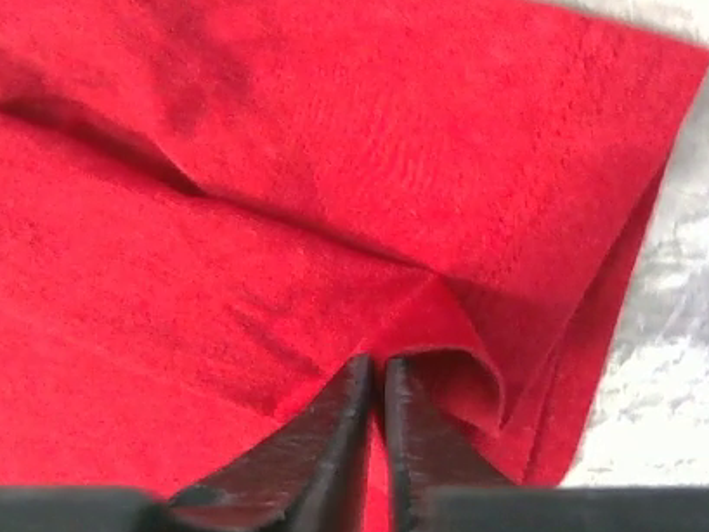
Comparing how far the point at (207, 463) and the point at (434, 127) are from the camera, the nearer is the point at (434, 127).
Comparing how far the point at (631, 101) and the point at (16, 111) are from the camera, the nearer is the point at (631, 101).
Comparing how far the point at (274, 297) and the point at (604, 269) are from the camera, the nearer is the point at (604, 269).
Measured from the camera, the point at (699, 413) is 165mm away.
